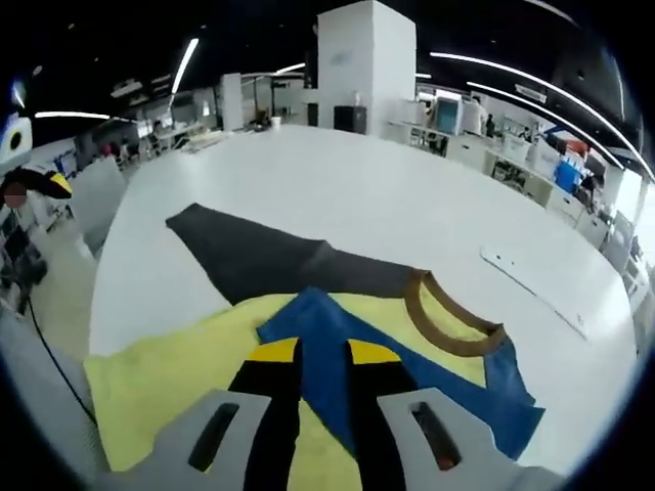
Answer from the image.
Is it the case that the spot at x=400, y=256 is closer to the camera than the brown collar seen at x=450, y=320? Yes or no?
No
